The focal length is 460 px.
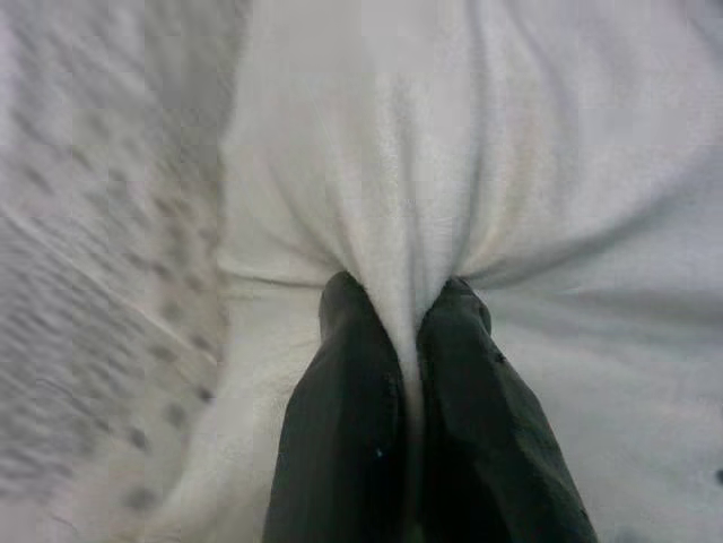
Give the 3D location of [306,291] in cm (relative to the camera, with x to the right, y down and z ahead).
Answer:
(-1.5, 0.5, 11.3)

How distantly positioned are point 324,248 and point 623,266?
63 millimetres

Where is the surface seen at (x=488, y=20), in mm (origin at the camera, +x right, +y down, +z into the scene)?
(25, -50, 92)

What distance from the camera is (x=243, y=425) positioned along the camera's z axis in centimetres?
10.6

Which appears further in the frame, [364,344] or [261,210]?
[261,210]

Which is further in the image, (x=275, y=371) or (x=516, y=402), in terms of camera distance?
(x=275, y=371)

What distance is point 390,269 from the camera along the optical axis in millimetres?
71

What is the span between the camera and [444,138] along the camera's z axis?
0.080 metres

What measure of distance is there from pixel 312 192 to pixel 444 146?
0.028 m

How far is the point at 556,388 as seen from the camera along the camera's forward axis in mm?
103

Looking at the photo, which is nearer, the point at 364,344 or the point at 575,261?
the point at 364,344

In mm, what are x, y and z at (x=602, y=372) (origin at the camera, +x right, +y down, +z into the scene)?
(54, 23, 105)

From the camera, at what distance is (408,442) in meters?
0.065

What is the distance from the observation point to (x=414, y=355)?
0.221 feet

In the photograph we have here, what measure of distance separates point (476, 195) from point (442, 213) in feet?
0.036

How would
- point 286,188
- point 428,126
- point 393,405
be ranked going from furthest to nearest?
point 286,188, point 428,126, point 393,405

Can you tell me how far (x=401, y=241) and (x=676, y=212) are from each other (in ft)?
0.208

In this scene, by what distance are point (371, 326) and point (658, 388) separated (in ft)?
0.259

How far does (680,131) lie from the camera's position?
9.3 cm

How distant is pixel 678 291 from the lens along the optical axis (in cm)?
9.8

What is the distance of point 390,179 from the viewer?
7.7 cm

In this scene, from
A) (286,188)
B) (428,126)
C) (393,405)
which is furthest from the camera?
(286,188)
